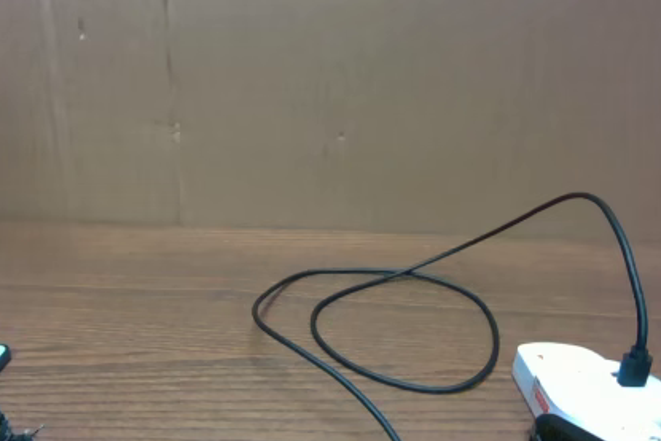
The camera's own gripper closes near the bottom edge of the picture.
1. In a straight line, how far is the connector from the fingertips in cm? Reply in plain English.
Around 28.5 centimetres to the connector.
